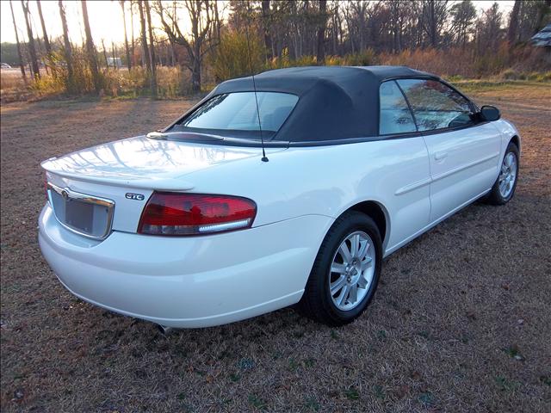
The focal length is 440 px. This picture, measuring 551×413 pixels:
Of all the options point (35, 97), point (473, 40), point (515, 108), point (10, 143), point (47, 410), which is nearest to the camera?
point (47, 410)

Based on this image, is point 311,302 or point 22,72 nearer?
point 311,302

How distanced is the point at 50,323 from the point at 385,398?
2.16 m

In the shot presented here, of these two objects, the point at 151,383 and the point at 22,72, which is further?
the point at 22,72

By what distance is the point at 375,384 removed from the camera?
2.22m

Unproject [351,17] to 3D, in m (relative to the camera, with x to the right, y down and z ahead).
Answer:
(8.84, -21.93, 51.22)

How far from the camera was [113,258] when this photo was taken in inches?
81.6

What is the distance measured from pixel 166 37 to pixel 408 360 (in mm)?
22543

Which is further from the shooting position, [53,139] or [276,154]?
[53,139]

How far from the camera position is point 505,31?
24031mm

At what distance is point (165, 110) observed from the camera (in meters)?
14.2

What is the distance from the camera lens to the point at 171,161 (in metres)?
2.35

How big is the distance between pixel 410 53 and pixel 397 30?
31.4 meters

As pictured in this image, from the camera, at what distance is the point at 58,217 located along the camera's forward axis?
101 inches

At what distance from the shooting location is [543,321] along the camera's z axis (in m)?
2.63

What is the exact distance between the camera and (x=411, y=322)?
270 cm

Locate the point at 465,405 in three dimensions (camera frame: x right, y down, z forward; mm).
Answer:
(880, 924, 2047)

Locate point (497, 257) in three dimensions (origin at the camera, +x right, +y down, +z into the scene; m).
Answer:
(1.75, 0.40, 3.47)

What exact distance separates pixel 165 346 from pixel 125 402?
17.6 inches

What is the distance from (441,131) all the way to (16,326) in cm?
334

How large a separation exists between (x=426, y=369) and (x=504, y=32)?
27.1 m

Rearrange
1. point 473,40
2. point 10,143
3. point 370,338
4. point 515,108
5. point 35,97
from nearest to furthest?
point 370,338
point 10,143
point 515,108
point 35,97
point 473,40

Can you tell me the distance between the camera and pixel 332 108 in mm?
2809
